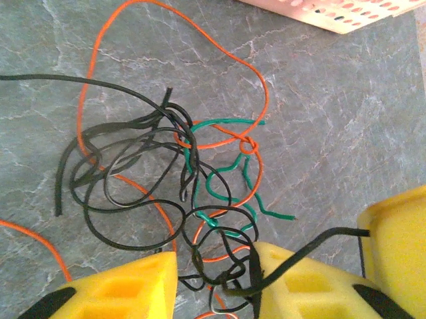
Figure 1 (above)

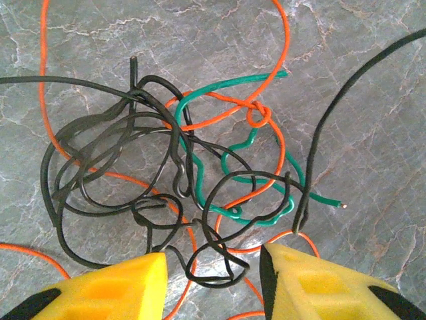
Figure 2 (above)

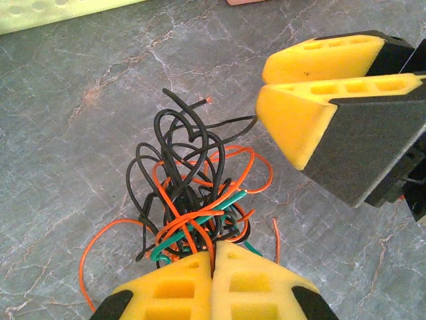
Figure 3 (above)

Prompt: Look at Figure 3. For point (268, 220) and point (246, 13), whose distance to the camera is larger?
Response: point (246, 13)

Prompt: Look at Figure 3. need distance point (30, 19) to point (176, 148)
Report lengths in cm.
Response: 13.8

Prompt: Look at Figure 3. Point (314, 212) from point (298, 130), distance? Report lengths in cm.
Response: 13.6

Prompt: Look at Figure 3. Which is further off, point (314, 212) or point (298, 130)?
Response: point (314, 212)

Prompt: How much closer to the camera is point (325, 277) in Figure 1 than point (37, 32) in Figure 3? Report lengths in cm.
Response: 13.1

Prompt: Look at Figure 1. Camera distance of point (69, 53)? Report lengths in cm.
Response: 13.3

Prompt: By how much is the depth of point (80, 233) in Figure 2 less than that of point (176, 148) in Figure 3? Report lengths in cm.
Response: 8.3

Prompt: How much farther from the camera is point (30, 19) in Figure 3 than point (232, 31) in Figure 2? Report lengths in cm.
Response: 4.8

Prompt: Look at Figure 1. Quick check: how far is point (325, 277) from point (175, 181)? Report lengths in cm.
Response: 10.9

